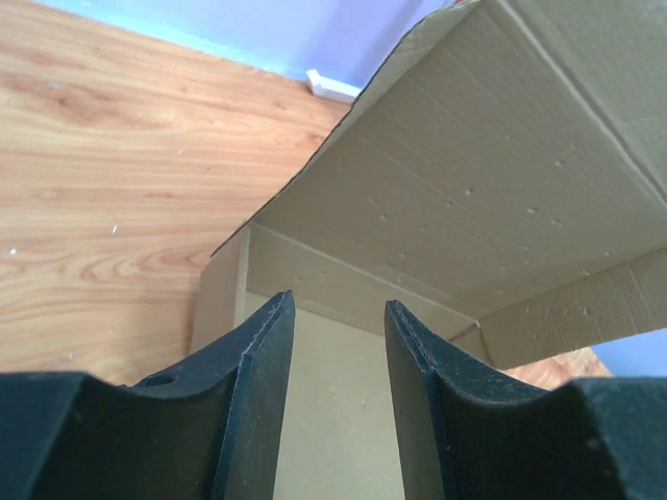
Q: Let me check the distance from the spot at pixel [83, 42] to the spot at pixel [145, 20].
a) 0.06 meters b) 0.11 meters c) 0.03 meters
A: b
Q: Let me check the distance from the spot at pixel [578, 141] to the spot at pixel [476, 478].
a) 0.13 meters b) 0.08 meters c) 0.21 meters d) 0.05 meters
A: c
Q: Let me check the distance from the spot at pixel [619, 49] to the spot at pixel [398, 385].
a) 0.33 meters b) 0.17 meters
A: b
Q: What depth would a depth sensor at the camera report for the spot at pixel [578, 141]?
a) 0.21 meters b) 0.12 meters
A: a
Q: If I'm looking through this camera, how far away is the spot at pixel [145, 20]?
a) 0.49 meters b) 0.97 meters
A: a
